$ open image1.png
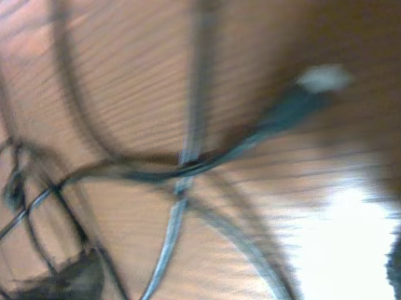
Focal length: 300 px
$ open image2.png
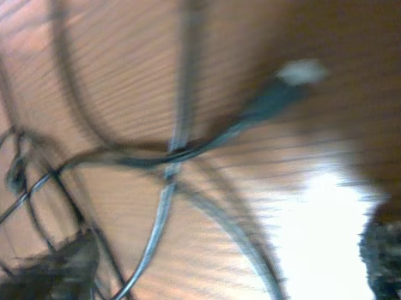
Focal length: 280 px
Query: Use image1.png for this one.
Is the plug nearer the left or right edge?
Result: right
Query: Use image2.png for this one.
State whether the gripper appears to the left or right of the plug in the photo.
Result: left
